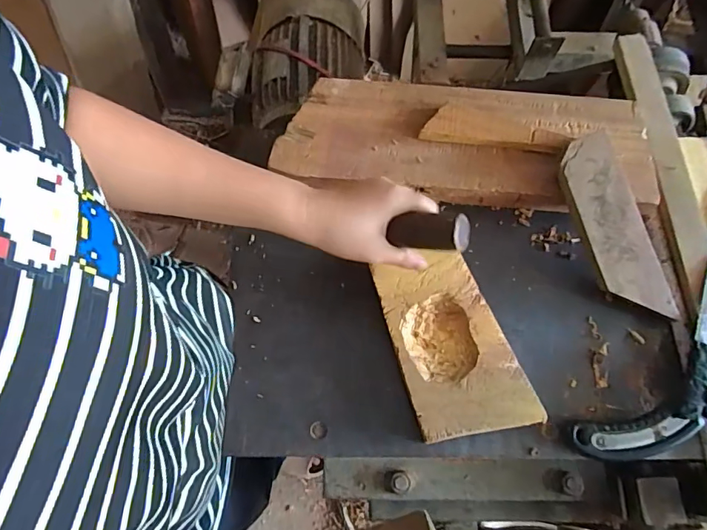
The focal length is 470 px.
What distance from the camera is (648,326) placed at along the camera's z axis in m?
0.518

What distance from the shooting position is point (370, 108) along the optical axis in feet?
1.887

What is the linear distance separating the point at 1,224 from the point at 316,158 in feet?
1.351

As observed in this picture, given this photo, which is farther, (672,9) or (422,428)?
(672,9)

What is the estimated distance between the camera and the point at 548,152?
0.537 meters

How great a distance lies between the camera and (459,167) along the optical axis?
54.5cm

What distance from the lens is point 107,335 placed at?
0.193 meters

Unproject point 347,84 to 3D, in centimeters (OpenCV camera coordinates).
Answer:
(-0.8, -22.5, 58.3)

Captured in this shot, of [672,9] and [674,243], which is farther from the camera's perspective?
[672,9]

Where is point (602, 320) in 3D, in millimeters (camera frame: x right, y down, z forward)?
(279, 62, 524)

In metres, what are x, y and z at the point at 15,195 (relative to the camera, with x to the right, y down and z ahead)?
(-0.122, -0.025, 0.169)

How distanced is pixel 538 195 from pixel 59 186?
0.485m

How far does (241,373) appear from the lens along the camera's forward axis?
0.511 meters

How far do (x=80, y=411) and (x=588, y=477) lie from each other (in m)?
0.531

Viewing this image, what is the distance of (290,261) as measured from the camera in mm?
552

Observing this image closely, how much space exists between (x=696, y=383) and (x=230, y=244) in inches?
20.30

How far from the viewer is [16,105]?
0.616ft

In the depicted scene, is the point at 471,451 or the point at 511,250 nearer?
the point at 471,451

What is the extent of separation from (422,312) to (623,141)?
1.051 feet

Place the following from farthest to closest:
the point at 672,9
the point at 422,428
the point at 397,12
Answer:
the point at 397,12 → the point at 672,9 → the point at 422,428

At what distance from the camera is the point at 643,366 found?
50.8cm

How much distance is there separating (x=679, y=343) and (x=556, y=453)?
183 millimetres

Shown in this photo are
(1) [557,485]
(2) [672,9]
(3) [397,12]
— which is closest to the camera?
(1) [557,485]
